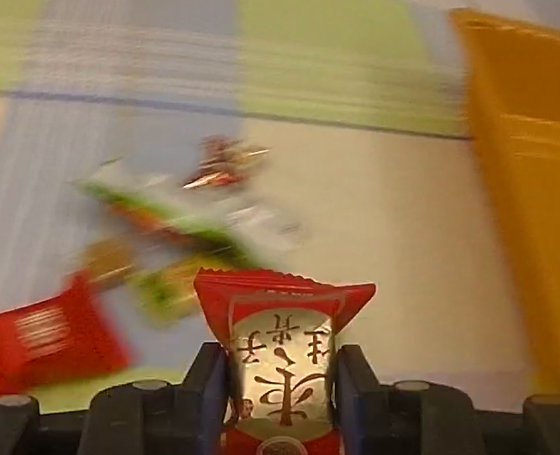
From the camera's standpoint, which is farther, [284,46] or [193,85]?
[284,46]

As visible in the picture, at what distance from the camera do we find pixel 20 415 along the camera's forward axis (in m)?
0.09

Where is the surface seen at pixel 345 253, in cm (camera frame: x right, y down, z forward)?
(3.4, 1.4, 33.1)

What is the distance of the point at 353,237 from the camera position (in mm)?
339

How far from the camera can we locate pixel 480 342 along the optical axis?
0.31m

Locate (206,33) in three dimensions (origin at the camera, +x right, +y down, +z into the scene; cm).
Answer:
(-5.3, -13.9, 43.2)

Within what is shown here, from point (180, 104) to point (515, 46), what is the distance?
230 millimetres

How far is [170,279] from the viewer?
28.7 centimetres

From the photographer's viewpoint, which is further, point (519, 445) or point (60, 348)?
point (60, 348)

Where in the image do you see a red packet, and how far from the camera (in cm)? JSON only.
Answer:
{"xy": [44, 338], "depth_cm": 24.0}

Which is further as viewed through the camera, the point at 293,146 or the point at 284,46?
the point at 284,46

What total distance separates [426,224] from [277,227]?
91 mm

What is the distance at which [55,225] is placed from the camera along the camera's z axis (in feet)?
1.01

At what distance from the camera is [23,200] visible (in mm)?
313

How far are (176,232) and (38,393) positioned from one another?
3.92 inches

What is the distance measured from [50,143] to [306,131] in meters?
0.15

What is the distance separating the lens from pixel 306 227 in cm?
33.7

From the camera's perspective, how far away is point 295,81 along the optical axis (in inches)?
16.36
